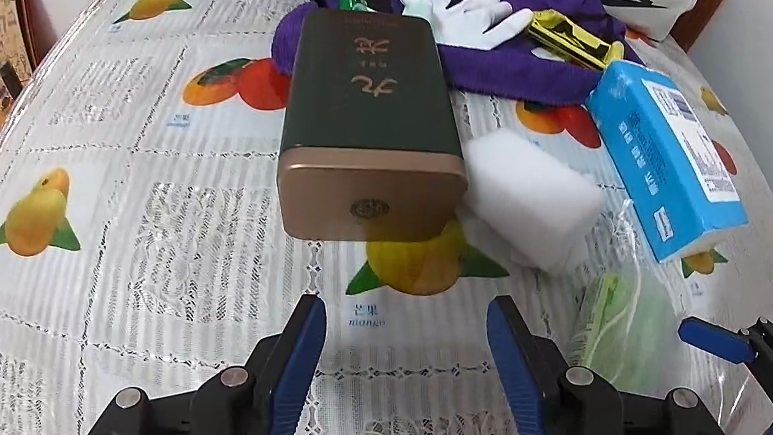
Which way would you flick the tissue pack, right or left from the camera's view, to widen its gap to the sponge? right
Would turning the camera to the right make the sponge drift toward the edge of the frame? no
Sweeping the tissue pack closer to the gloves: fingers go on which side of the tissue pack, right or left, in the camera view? right
